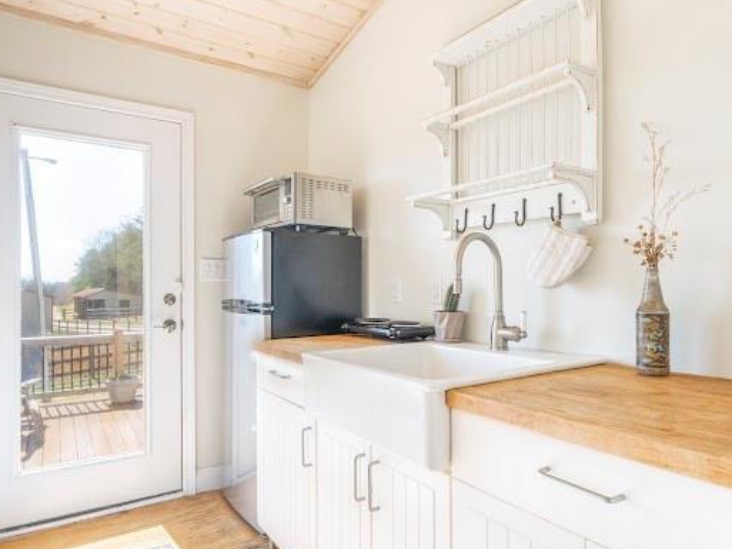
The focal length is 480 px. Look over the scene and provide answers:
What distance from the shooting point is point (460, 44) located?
1.88m

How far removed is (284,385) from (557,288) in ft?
3.32

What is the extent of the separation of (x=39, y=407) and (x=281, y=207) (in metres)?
1.47

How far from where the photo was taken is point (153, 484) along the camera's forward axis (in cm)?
240

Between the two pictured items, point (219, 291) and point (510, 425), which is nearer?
point (510, 425)

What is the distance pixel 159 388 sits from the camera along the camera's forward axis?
2.42 m

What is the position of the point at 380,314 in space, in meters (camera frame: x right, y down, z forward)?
(0.07, 0.20, 2.39)

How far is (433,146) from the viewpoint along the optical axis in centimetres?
210

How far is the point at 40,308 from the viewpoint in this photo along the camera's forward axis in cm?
215

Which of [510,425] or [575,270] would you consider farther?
[575,270]

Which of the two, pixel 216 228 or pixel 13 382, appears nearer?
pixel 13 382

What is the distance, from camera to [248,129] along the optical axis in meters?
2.77

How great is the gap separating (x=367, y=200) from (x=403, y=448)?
159 centimetres

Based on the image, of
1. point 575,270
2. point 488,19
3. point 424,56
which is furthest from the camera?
point 424,56

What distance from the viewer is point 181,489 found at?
97.4 inches

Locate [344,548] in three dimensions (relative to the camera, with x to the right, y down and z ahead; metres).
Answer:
(-0.07, 0.84, 1.44)

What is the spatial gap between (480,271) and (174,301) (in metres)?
1.58

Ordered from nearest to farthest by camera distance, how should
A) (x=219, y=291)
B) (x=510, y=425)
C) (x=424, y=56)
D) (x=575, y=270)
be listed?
(x=510, y=425)
(x=575, y=270)
(x=424, y=56)
(x=219, y=291)

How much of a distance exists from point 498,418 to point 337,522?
78 centimetres

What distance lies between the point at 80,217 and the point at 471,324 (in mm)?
1897

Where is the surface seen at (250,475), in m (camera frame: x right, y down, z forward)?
(-0.54, 0.94, 2.18)

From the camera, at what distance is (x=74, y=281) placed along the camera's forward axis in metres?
2.23

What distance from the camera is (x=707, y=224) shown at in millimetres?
1280
